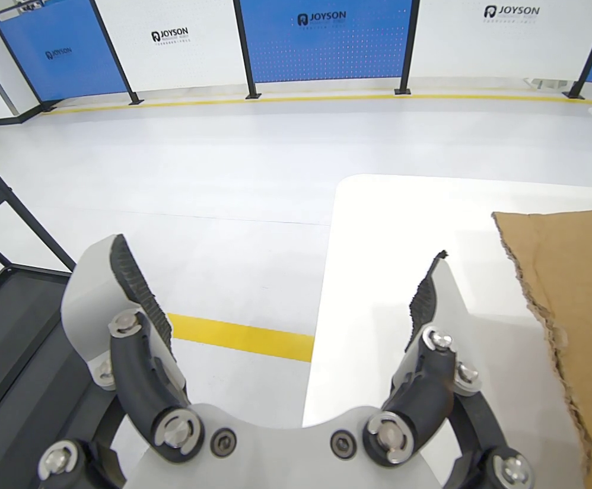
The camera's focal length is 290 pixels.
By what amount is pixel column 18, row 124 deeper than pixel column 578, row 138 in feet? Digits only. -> 3.9
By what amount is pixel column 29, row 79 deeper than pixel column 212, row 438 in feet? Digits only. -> 9.7
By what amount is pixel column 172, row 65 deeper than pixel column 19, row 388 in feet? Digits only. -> 6.6
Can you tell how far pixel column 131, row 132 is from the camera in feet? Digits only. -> 7.9
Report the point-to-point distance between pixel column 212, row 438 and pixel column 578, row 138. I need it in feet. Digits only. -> 8.7
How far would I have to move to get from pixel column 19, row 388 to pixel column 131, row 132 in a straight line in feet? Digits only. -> 7.6
